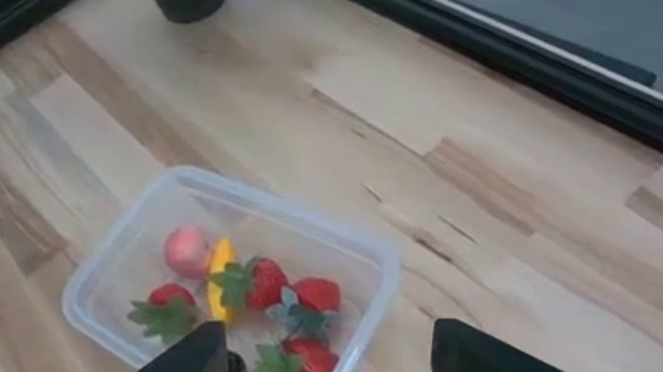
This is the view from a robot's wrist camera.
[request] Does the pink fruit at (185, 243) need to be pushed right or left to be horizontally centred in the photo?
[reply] Right.
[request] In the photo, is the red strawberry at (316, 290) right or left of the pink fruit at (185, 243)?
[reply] Right.
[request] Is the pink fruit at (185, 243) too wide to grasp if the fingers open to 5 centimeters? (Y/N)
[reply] N.
